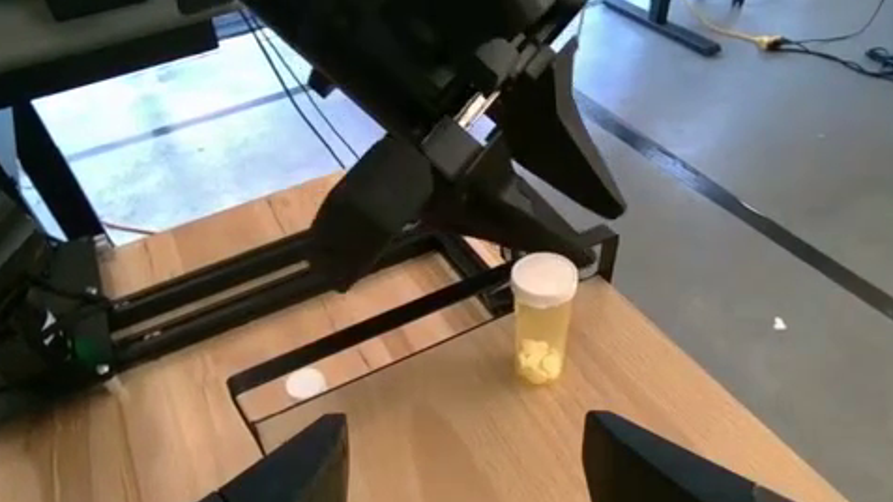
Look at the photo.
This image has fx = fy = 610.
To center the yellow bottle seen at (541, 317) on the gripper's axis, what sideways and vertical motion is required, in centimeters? Go 3.9 cm right and 2.5 cm down.
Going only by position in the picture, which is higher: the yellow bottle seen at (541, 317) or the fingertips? The yellow bottle seen at (541, 317) is higher in the picture.
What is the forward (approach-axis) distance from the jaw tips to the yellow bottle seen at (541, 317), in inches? 5.4 in more.
